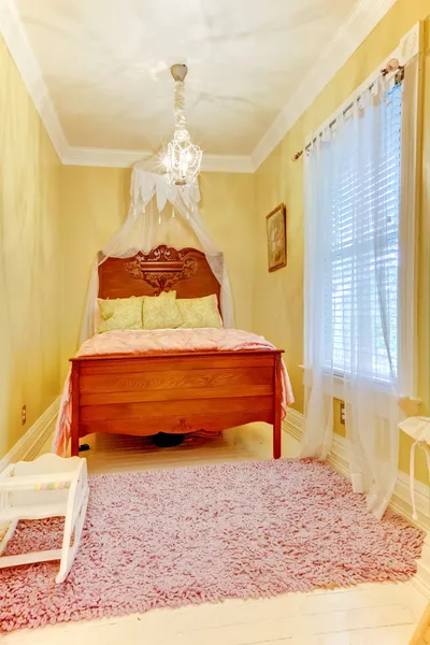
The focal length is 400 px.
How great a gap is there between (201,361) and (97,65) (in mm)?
2169

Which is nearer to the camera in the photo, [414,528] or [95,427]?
[414,528]

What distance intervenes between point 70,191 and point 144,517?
3579 millimetres

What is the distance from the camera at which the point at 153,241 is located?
4.33 m

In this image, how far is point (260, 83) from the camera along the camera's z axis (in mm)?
2996

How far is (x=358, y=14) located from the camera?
2.23 m

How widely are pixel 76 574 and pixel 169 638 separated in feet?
1.43

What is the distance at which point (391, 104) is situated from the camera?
1954mm

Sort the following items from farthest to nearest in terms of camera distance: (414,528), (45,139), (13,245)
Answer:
(45,139), (13,245), (414,528)

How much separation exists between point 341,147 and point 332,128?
0.21 meters

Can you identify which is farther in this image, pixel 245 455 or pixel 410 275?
pixel 245 455

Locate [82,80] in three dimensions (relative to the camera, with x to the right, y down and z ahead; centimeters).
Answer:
(-98, -179, 292)

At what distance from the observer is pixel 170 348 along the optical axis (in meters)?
2.53

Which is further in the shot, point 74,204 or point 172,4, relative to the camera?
point 74,204

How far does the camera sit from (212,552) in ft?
5.16

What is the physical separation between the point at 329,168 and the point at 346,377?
129 cm

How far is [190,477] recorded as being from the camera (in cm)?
230

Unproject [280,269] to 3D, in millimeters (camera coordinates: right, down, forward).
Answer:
(621, -508, 3781)

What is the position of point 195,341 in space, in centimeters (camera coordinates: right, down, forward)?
(-13, 13, 266)

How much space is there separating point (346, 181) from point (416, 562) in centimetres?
190

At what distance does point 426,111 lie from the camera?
1.78 m

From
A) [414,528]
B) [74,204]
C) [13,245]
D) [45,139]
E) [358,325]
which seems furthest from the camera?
[74,204]

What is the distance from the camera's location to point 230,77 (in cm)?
292
